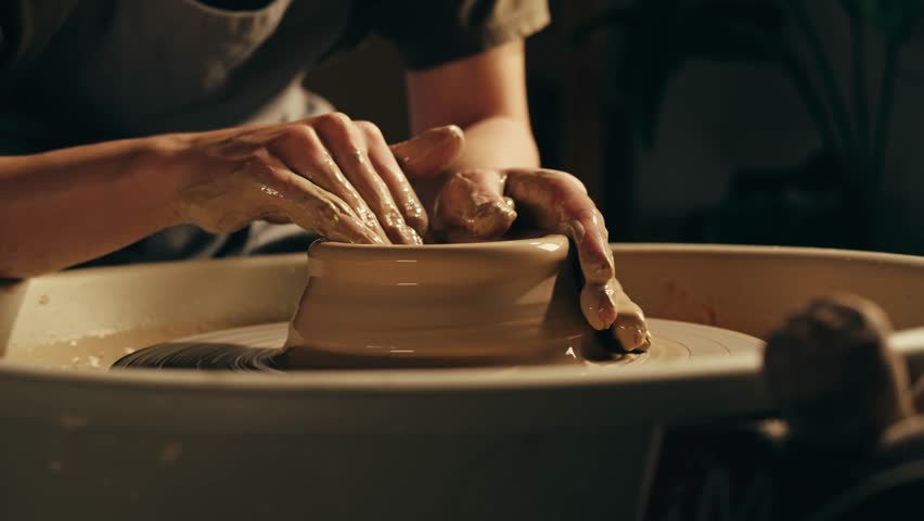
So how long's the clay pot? Roughly 14.5 centimeters.
